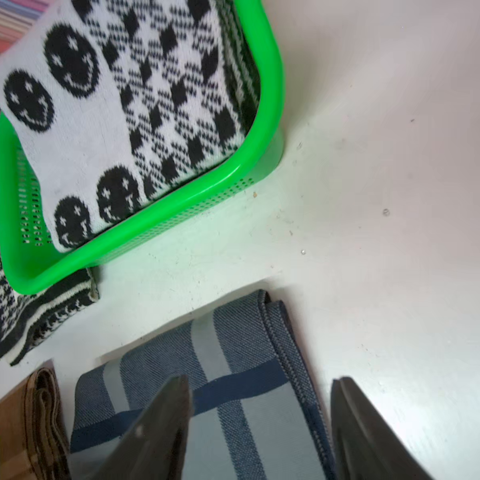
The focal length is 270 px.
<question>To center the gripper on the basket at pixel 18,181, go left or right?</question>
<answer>Confirmed: left.</answer>
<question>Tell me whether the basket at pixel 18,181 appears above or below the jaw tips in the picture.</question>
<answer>The basket at pixel 18,181 appears above the jaw tips in the picture.</answer>
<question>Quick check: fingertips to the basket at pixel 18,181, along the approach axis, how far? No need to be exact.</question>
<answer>About 28cm, forward only.</answer>
